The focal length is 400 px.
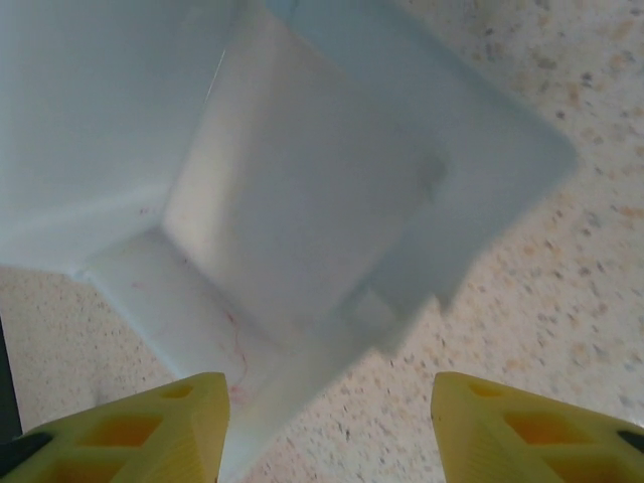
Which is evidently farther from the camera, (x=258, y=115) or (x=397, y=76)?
(x=258, y=115)

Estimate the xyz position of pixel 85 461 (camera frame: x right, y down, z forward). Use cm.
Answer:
(-3.5, 3.2, 5.7)

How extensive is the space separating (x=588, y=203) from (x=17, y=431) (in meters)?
0.65

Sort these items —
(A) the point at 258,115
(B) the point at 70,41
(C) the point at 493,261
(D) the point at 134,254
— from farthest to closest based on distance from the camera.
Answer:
1. (D) the point at 134,254
2. (A) the point at 258,115
3. (C) the point at 493,261
4. (B) the point at 70,41

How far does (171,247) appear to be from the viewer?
0.21 meters

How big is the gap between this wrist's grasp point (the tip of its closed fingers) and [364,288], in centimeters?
6.9

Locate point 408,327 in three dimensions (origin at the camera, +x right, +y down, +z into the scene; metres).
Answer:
(0.033, 0.032, 0.155)

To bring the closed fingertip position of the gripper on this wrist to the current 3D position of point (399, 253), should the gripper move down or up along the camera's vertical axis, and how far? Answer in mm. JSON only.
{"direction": "up", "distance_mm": 32}

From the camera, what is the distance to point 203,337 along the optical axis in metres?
0.19

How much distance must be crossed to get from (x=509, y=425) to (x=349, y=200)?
0.10m

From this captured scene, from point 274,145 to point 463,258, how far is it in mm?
84

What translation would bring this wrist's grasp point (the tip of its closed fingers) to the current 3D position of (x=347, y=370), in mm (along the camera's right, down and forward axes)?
(10, 22, 85)

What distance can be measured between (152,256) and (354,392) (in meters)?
0.12

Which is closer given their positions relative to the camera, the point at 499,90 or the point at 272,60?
the point at 499,90

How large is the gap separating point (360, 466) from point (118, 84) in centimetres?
19.8

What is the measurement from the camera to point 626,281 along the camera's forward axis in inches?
4.41

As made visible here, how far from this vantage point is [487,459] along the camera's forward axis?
2.53 inches

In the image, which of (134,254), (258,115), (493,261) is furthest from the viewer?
(134,254)

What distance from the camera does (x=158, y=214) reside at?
8.08 inches

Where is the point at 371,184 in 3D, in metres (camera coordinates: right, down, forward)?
(0.017, -0.022, 0.141)

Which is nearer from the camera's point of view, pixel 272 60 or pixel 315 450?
pixel 272 60

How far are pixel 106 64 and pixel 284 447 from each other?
0.20 metres

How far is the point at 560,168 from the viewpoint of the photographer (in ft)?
0.36

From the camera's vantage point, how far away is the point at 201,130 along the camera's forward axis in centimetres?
17.3

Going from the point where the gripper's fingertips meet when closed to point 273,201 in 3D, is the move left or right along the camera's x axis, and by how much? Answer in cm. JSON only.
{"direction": "left", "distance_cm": 2.3}

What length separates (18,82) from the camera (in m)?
0.10

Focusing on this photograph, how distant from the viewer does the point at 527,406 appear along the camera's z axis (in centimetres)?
7.2
